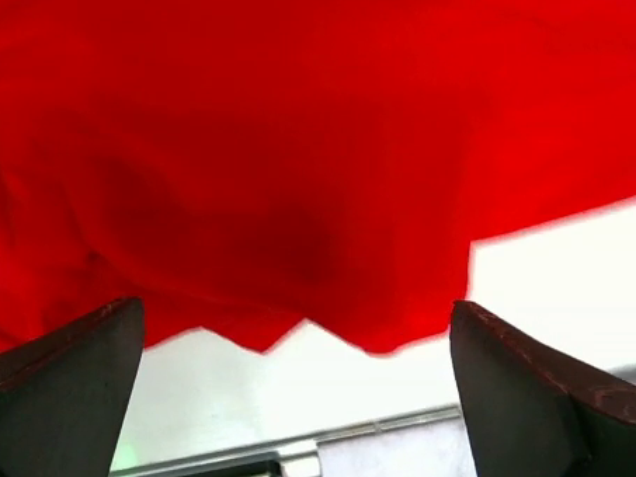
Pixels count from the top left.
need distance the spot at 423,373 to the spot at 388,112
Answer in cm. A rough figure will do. 17
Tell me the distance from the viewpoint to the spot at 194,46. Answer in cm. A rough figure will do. 19
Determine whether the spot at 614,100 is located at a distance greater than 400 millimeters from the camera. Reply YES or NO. NO
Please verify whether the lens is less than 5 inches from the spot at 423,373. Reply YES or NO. NO
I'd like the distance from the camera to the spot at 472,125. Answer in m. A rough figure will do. 0.22
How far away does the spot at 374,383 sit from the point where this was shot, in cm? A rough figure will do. 31
